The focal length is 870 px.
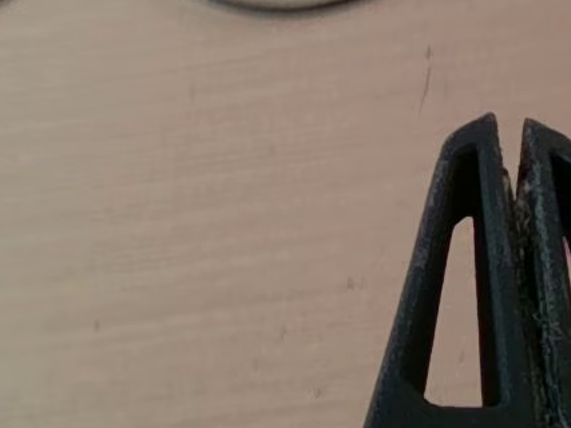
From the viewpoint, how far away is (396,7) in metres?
0.42

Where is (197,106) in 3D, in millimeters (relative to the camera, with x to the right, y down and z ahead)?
(-38, -49, 405)

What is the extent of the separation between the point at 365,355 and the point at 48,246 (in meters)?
0.14

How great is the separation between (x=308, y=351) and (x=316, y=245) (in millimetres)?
46

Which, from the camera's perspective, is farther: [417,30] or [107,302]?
[417,30]

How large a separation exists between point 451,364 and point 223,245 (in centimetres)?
10.8

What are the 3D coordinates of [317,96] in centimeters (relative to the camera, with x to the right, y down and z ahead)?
(1.5, -5.3, 39.3)

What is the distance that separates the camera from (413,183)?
0.35m

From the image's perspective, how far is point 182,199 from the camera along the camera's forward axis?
1.220ft

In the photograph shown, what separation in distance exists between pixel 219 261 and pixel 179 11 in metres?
0.16

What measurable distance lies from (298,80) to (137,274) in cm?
11.6

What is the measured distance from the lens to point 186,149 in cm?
38.9

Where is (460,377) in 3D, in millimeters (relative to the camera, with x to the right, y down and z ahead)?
(58, 54, 283)

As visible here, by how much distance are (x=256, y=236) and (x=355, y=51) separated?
0.11m

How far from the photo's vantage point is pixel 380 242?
33.3cm

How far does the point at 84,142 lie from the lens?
0.41 metres

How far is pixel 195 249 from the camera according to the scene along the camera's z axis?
35.4 cm

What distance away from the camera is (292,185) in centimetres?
36.3

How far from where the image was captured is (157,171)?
385mm
